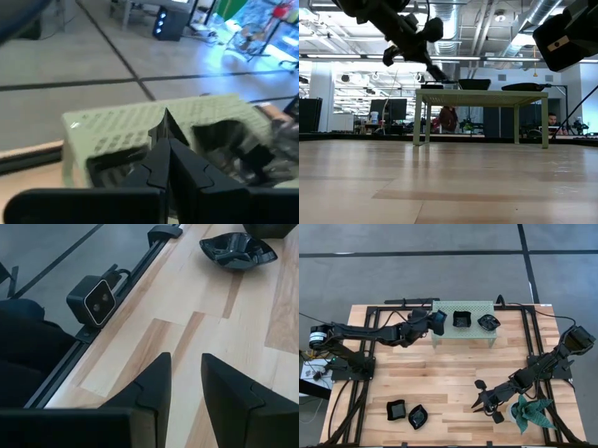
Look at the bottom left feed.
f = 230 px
how big is the leaf plate at (x=238, y=250) lengthwise
Report lengths in cm. A rough figure will do.
~10 centimeters
